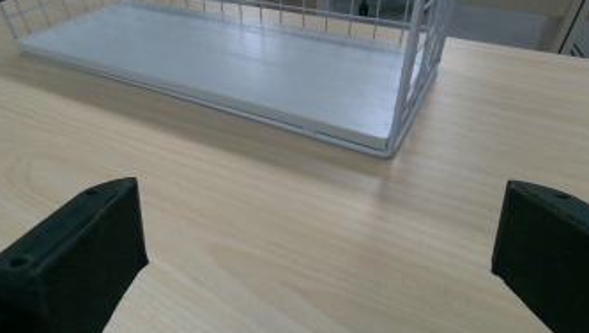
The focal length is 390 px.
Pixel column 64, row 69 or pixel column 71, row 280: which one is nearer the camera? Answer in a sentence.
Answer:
I'd say pixel column 71, row 280.
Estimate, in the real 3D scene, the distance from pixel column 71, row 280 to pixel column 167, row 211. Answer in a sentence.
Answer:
The distance is about 16.4 cm.
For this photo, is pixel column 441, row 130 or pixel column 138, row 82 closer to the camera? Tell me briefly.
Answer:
Going with pixel column 441, row 130.
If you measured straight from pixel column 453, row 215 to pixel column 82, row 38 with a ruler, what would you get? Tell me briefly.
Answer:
~39.8 cm
